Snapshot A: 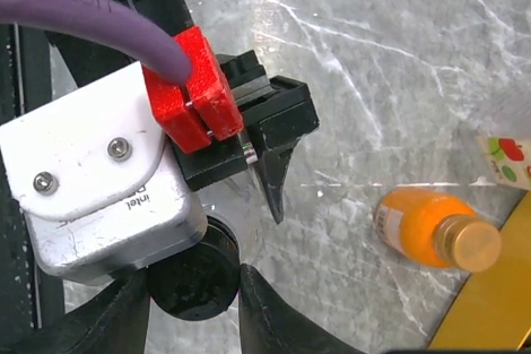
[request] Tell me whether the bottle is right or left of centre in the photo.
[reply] right
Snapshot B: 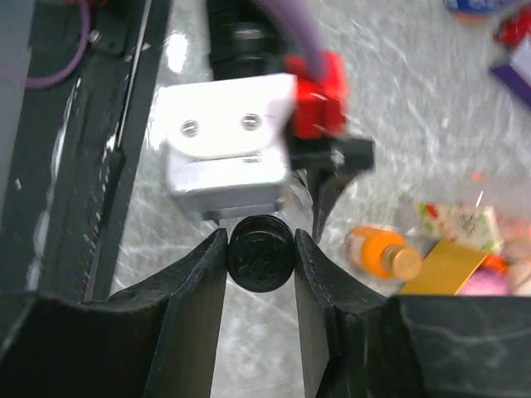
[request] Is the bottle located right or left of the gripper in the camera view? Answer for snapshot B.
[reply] right
